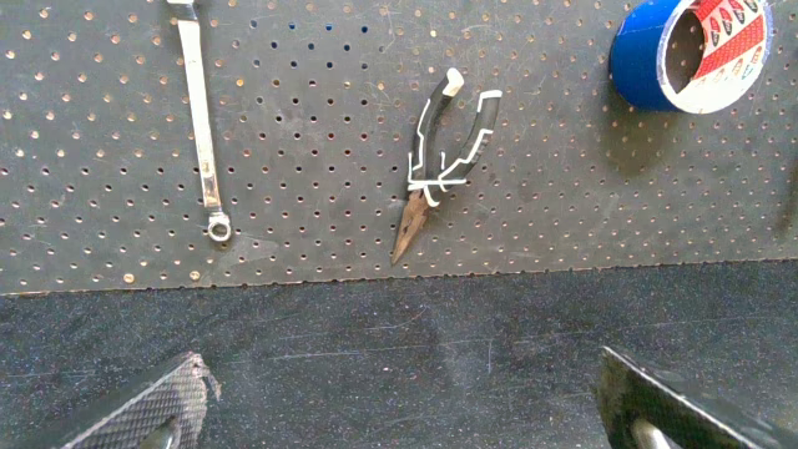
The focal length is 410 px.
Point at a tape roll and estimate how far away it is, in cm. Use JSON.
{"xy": [691, 45], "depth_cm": 32.1}
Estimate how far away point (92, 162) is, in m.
0.297
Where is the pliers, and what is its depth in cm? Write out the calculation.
Position in the image: (433, 176)
Opposite edges: (408, 158), (459, 184)
Span in pixels = sqrt((459 - 408)^2 + (184 - 158)^2) = 57 px
Actual span: about 4.8 cm
Distance from the camera = focal length * actual span / span in pixels = 410 * 4.8 / 57 = 34.5 cm
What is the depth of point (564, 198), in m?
0.368
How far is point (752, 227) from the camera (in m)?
0.414
